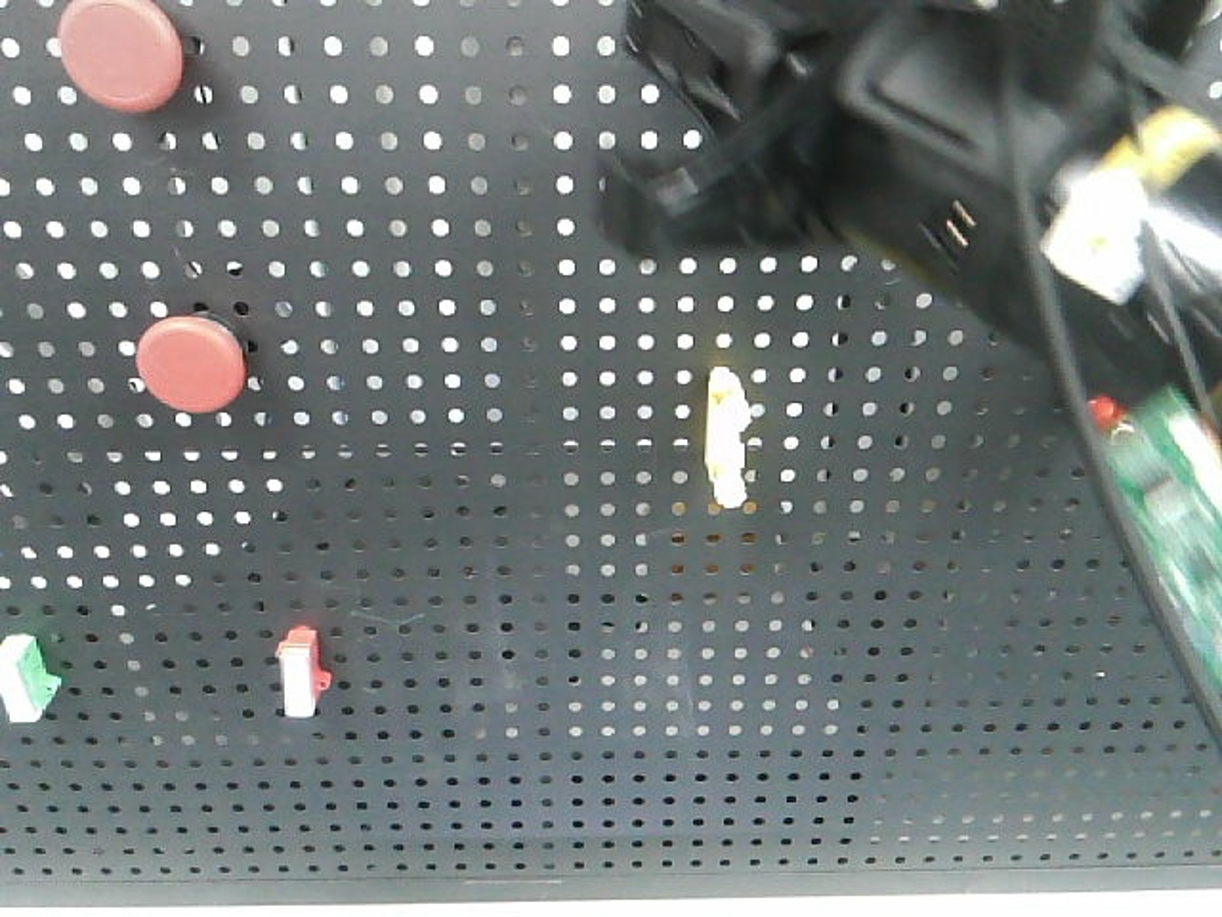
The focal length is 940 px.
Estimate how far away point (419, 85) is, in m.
0.336
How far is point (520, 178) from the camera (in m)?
0.350
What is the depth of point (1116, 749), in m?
0.478
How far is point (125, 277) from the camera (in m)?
0.363
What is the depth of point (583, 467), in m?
0.406
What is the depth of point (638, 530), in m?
0.421
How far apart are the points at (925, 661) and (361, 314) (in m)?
0.306
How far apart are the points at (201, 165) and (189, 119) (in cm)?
1.6
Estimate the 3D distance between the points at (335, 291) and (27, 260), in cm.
11.6
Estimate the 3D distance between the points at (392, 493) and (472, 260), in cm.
11.0
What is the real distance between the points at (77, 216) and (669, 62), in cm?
23.2
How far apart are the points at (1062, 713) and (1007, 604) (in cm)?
7.5
